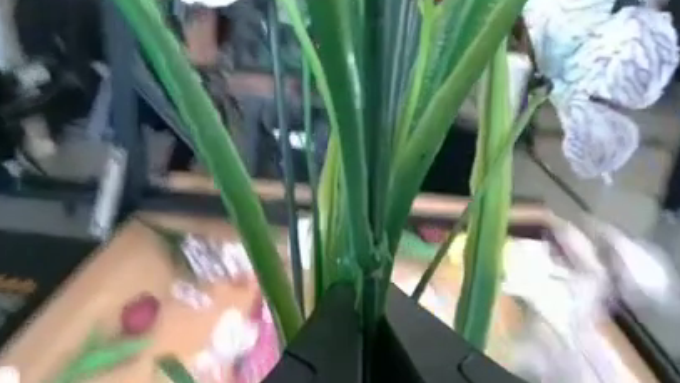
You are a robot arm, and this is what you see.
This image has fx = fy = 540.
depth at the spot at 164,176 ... 102.3 centimetres
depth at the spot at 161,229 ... 85.5 centimetres
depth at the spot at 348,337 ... 7.8 centimetres
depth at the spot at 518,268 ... 81.7 centimetres
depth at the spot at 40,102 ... 99.0 centimetres
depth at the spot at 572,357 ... 64.1 centimetres
